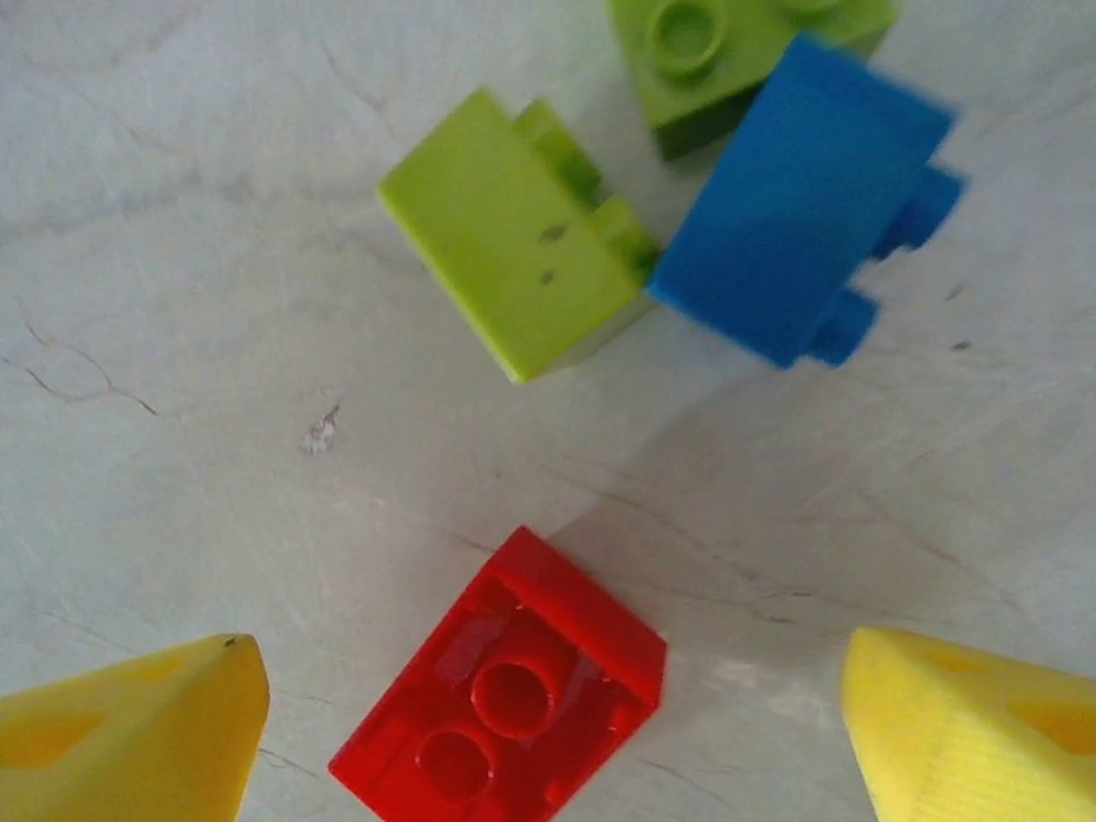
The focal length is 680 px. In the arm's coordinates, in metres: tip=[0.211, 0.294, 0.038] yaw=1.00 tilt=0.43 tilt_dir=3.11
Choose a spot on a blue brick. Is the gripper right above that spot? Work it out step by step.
Blue brick: pixel (824, 184)
Spot straight below the gripper: (559, 648)
Offset right in the picture ≈ 0.033 m
Offset up in the picture ≈ 0.062 m
Picture right, in the arm's axes = (cos(yaw), sin(yaw)) = (cos(1.00), sin(1.00)) = (0.540, 0.841)
Picture up, in the arm's axes = (-sin(yaw), cos(yaw)) = (-0.841, 0.540)
Move = offset right · picture right + offset up · picture up = 0.033 · (0.540, 0.841) + 0.062 · (-0.841, 0.540) = (-0.034, 0.061) m
New position = tip + move = (0.211, 0.294) + (-0.034, 0.061) = (0.177, 0.355) m
Length of the move = √((-0.034)² + 0.061²) = 0.070 m
Lined up (within 0.02 m)? 0.070 ≥ 0.02, so no
